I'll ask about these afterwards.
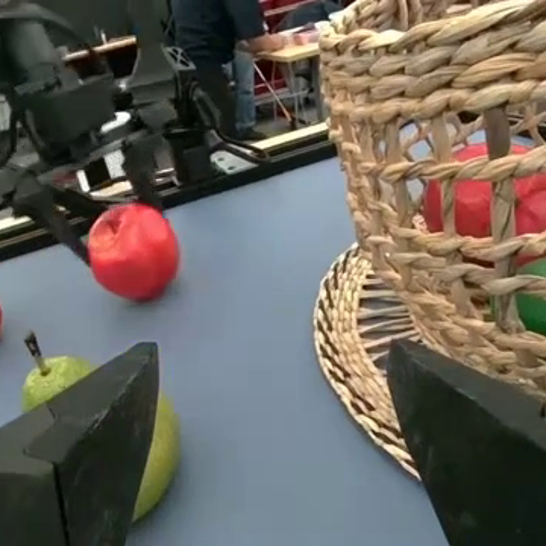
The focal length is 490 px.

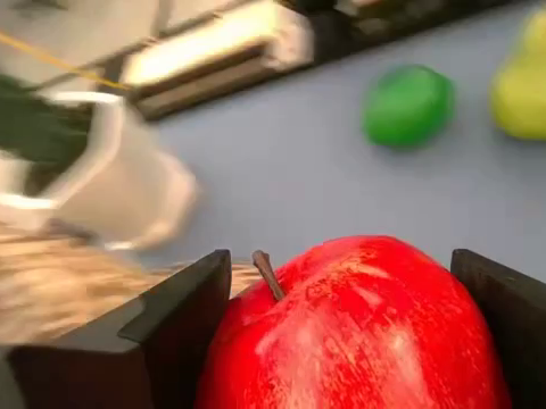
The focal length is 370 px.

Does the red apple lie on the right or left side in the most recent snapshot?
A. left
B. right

B

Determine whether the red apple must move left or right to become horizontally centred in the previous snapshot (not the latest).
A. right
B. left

A

